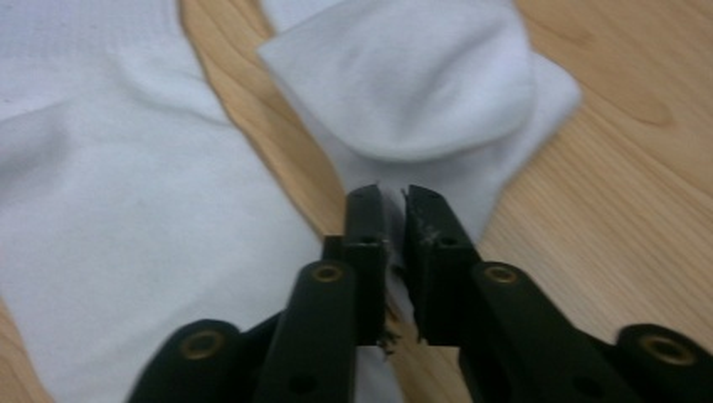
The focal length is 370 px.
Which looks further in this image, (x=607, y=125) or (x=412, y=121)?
(x=607, y=125)

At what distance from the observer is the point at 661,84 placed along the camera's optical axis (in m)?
0.138

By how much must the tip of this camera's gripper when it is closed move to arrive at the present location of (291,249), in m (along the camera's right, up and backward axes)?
(-0.029, -0.008, 0.000)

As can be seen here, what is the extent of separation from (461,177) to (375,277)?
0.043 m

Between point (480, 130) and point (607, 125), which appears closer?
point (480, 130)

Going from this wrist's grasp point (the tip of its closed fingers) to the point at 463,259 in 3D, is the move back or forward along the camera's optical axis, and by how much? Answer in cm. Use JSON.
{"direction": "back", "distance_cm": 3.7}

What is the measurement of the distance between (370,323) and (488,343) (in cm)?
2.6

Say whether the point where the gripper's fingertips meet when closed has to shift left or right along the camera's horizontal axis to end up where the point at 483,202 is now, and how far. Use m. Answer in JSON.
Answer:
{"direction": "right", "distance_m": 0.028}

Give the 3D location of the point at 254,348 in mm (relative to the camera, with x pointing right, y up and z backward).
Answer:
(-17, -25, -62)

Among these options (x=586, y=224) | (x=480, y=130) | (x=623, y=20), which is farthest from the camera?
(x=623, y=20)

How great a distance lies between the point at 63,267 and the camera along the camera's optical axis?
10.6 cm

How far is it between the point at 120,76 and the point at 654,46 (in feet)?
0.646

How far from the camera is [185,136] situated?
117 mm

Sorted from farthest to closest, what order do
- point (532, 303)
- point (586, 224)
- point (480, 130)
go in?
point (586, 224), point (480, 130), point (532, 303)

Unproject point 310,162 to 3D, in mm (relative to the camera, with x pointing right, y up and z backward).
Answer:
(-15, 13, -117)

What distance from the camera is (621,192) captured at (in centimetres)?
12.7

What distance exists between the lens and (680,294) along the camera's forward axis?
0.395ft

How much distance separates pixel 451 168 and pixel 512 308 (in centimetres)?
5.0

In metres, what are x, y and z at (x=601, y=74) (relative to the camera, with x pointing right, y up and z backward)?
(0.093, 0.048, -0.137)

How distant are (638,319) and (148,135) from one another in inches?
6.63

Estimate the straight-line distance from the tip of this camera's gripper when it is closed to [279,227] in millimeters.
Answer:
32

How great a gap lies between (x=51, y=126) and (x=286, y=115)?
0.073 meters

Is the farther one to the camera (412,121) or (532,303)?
(412,121)

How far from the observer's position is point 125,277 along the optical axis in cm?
10.7

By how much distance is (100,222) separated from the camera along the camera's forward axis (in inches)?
4.30

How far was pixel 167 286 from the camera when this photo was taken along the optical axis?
106mm

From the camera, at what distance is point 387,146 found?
0.329 feet
